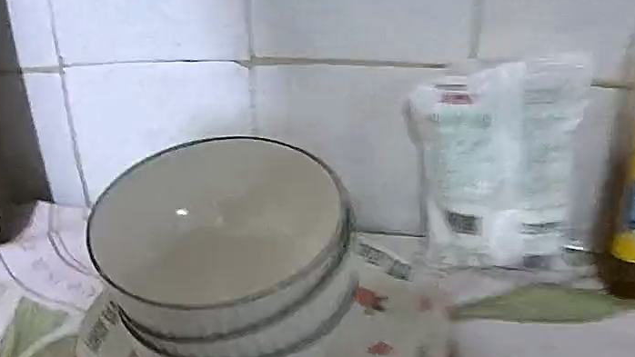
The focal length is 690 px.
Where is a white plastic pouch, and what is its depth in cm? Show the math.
Position in the image: (498, 164)
Opposite edges: (498, 64), (498, 267)
Span in pixels = 267 - 64 = 203 px
Real span ≈ 12.7 cm
Distance from the camera = focal length * real span / span in pixels = 690 * 12.7 / 203 = 43.2 cm
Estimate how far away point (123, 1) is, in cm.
41.2
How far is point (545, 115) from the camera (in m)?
0.406
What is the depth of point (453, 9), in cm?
39.0
